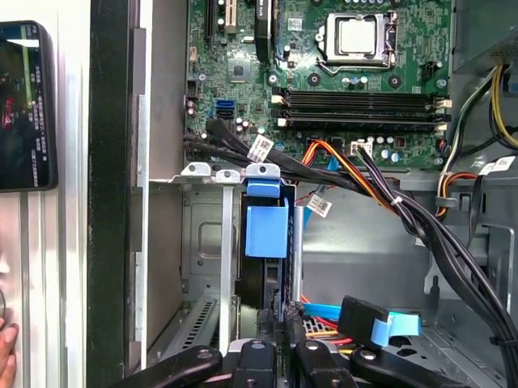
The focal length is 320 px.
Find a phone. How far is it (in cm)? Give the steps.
Location: (24, 106)
Endpoints: (29, 21), (29, 190)
Apparent size = 190 - 21 = 169 px
Actual size ~ 16.5 cm
Depth = focal length * actual size / apparent size = 320 * 16.5 / 169 = 31.2 cm
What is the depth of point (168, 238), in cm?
26.8
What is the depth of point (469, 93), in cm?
30.4
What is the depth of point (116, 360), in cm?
15.0
